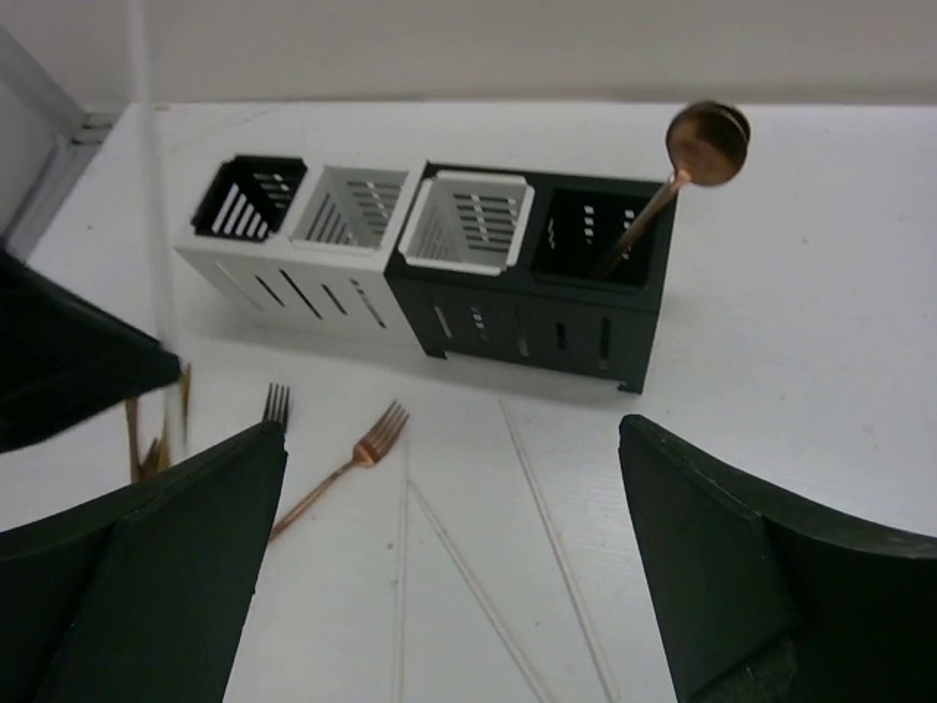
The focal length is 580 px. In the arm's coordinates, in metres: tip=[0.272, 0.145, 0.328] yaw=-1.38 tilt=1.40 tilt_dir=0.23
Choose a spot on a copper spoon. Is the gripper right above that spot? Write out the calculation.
Copper spoon: pixel (704, 138)
Spot straight below the gripper: (544, 595)
Error right in the image ~ 0.127 m
Error up in the image ~ 0.228 m
Image right, in the arm's axes = (cos(yaw), sin(yaw)) = (cos(-1.38), sin(-1.38)) = (0.190, -0.982)
Image up, in the arm's axes = (-sin(yaw), cos(yaw)) = (0.982, 0.190)
Move = error right * image right + error up * image up = 0.127 * (0.190, -0.982) + 0.228 * (0.982, 0.190) = (0.248, -0.081) m
New position = tip + move = (0.272, 0.145) + (0.248, -0.081) = (0.520, 0.064) m
Distance to move = sqrt(0.248**2 + (-0.081)**2) = 0.261 m
Lined up (within 0.02 m)? 0.261 >= 0.02, so no
